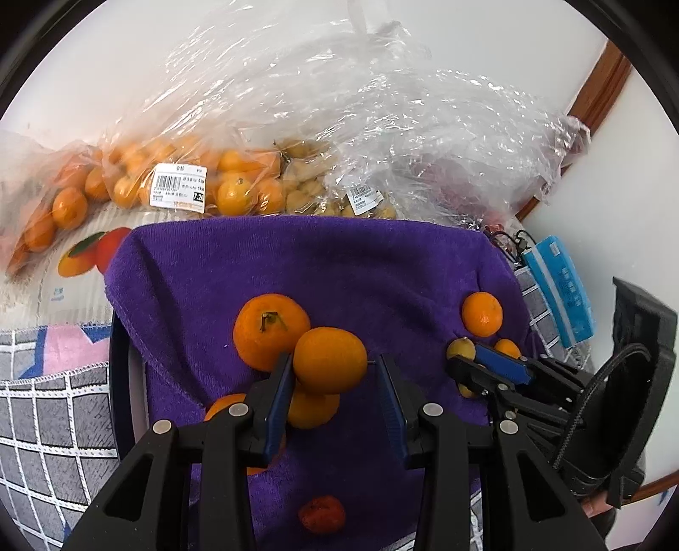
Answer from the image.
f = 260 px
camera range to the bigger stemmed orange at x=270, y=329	4.9 inches.
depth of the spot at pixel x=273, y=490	4.3 inches.
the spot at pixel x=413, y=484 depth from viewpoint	5.2 inches.
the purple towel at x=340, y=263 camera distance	7.7 inches.
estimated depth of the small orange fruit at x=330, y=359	4.1 inches.
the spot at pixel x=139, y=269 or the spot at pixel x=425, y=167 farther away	The spot at pixel x=425, y=167.
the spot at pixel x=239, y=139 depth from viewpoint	7.1 inches.
